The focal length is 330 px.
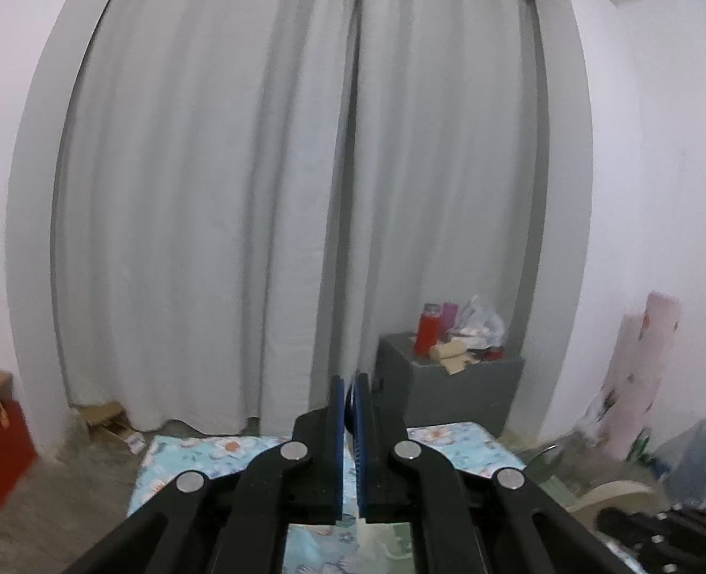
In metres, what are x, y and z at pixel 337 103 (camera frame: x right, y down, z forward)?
(-0.047, -0.593, 0.948)

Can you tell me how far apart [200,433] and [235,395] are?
24.2 centimetres

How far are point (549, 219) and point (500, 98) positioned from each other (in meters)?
0.584

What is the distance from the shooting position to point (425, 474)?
64 mm

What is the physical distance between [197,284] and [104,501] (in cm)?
77.9

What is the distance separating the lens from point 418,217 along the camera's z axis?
4.056ft

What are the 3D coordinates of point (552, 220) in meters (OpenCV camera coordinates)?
(0.865, -0.298, 1.219)

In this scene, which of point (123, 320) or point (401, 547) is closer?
point (401, 547)

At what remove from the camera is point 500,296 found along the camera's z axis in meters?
1.440

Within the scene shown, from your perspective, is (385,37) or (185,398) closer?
(385,37)

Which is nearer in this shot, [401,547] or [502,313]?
[401,547]

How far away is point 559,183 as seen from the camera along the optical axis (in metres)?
1.171

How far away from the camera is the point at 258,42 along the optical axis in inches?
34.63

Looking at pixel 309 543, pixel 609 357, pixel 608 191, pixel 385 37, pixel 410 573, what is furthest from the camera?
pixel 609 357

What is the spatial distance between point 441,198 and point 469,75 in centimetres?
58.9

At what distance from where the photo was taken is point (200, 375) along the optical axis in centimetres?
104.7

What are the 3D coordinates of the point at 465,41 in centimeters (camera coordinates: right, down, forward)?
(50.3, -108.9, 109.3)

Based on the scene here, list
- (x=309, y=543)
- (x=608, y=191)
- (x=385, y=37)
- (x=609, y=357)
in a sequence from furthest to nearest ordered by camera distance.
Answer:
(x=609, y=357) → (x=608, y=191) → (x=385, y=37) → (x=309, y=543)

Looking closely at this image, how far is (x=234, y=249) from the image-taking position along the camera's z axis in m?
1.013

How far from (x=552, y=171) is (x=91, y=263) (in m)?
1.873

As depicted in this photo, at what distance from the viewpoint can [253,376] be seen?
1.119 metres

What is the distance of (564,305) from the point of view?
115.1 cm

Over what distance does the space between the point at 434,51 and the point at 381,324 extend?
1158 millimetres
